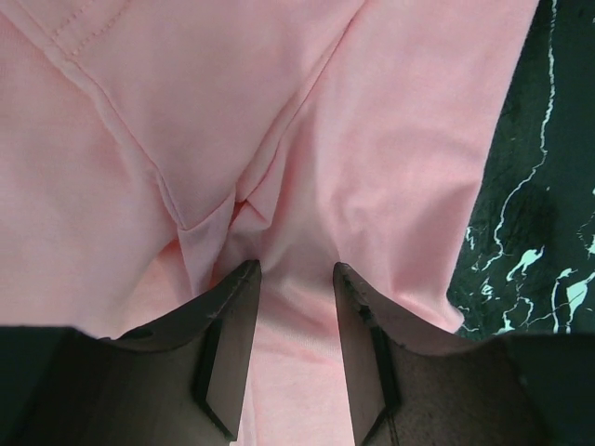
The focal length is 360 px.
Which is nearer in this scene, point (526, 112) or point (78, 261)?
point (78, 261)

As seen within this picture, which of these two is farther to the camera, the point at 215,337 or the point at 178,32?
the point at 178,32

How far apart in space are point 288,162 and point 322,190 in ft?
0.055

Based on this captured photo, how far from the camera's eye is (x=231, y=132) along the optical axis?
4.80 inches

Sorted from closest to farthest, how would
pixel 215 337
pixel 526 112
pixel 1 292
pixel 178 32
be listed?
1. pixel 215 337
2. pixel 178 32
3. pixel 1 292
4. pixel 526 112

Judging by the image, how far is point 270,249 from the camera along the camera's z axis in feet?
0.474

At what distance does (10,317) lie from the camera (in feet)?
0.442

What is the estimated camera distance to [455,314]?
0.178 m

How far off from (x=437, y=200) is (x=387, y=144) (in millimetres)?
35

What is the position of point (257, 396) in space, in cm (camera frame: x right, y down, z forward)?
(-2.0, 8.3, 17.5)

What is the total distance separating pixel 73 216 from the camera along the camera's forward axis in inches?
4.81

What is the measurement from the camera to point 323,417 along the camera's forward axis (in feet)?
0.627

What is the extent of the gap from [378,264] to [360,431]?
83 millimetres

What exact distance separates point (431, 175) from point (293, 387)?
4.72 inches

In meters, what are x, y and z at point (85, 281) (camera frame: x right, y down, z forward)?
(-0.078, 0.020, 0.132)

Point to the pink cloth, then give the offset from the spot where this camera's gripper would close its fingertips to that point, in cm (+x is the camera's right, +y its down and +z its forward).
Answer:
(280, 139), offset (-0.5, -5.0, -2.1)

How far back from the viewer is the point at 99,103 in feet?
0.364

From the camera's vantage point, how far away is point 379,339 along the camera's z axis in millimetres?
74
